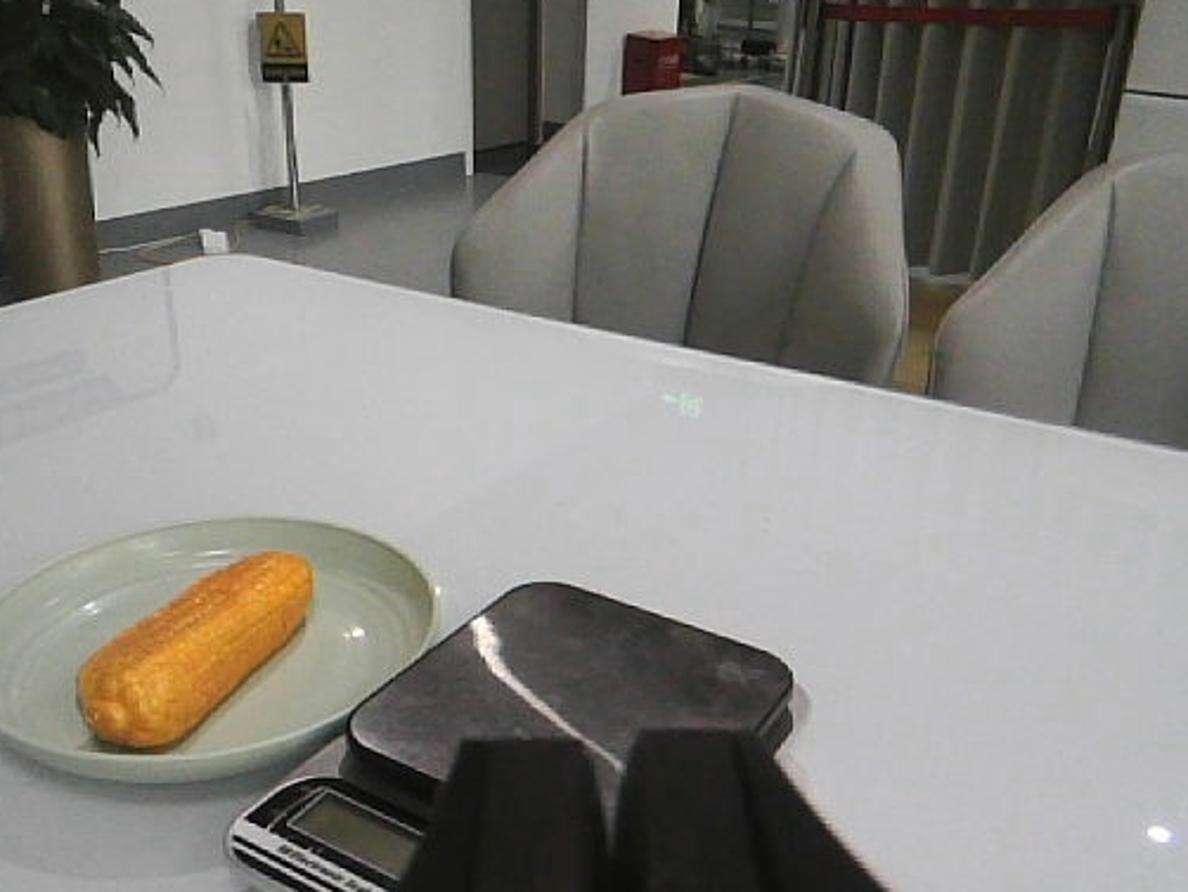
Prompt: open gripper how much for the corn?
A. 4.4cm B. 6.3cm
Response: A. 4.4cm

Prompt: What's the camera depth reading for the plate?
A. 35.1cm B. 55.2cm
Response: B. 55.2cm

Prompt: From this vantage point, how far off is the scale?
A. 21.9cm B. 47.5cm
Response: B. 47.5cm

